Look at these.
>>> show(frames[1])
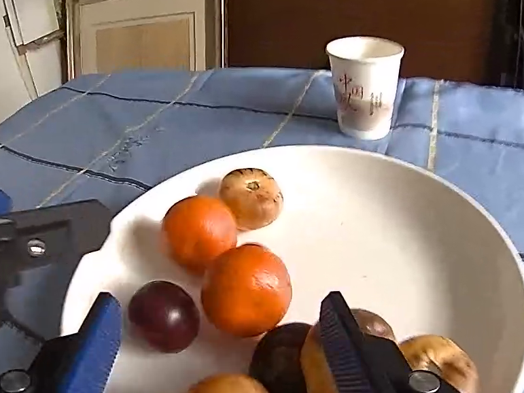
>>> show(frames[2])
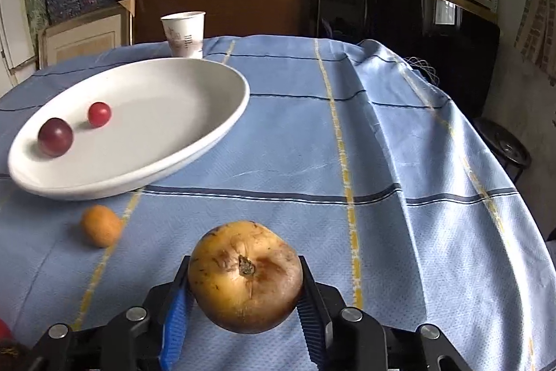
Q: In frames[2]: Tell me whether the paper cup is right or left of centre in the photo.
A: left
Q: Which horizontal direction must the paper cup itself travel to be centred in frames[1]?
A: left
